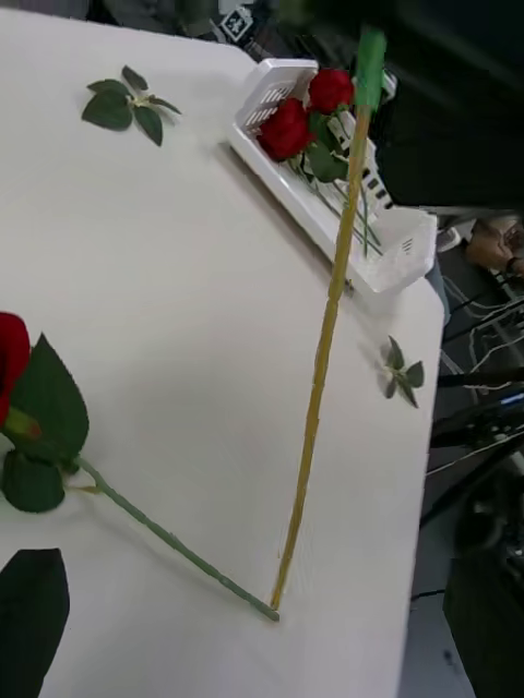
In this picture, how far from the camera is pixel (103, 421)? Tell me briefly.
About 0.303 meters.

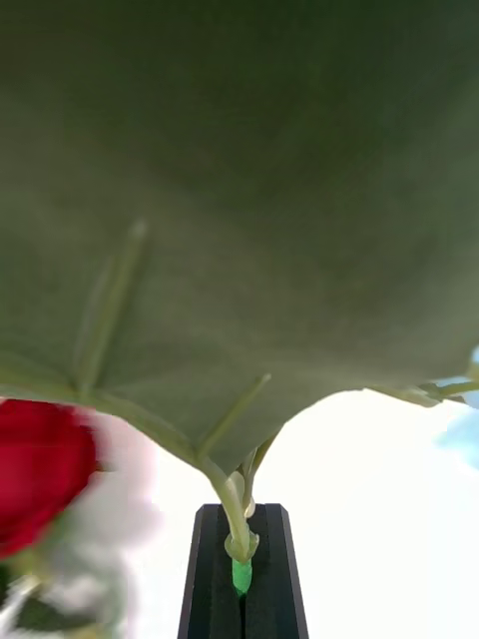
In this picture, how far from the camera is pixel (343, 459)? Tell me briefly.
About 0.204 meters.

